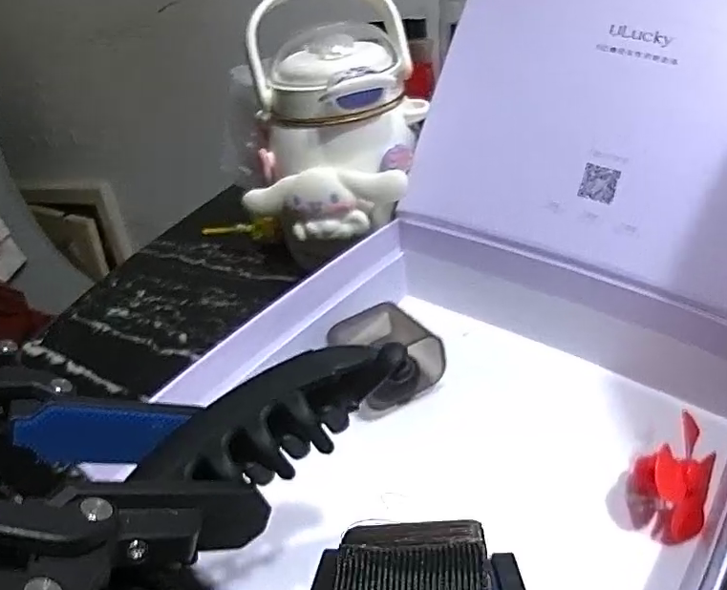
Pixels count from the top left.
Prompt: Say the depth of the spot at (711,6). No need to be exact.
Response: 246 mm.

Prompt: Please tell me the depth of the spot at (267,155) as seen from the camera. No need to be exact.
Response: 354 mm.

Prompt: What depth does the camera see the spot at (570,33) at? No need to be exact.
Response: 291 mm.

